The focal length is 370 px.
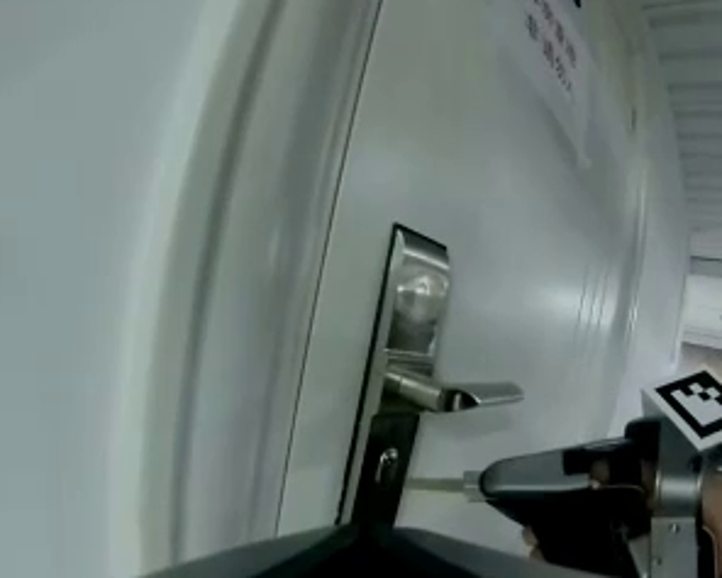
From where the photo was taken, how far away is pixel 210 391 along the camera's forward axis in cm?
19.0

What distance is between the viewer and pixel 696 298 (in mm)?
3563

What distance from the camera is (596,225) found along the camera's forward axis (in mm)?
665

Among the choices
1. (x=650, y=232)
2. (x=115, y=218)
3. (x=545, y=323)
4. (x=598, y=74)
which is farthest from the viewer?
(x=650, y=232)

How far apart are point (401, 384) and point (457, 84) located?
29.7 cm

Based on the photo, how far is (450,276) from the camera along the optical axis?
35.6 centimetres

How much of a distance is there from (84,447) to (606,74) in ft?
3.477

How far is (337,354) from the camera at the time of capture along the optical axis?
272 mm

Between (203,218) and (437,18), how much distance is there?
0.316 m

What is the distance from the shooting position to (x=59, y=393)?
0.486 feet

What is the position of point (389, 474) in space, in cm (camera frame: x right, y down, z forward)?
(2.6, 16.7, 30.4)

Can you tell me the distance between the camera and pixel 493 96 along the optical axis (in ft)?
1.294

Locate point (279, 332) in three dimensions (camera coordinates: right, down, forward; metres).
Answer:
(-0.052, 0.027, 0.228)

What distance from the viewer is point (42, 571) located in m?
0.132

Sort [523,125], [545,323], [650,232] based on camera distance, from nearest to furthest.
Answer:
[523,125] < [545,323] < [650,232]

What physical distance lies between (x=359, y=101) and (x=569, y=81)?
1.619ft

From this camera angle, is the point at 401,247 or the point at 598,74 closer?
the point at 401,247

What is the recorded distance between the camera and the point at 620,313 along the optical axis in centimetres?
86.3

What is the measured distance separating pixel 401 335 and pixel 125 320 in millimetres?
206

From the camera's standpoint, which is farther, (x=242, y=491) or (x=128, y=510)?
(x=242, y=491)

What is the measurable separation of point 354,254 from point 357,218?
0.027 metres

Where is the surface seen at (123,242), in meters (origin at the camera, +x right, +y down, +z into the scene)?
(-0.117, -0.026, 0.165)

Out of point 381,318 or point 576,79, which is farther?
point 576,79
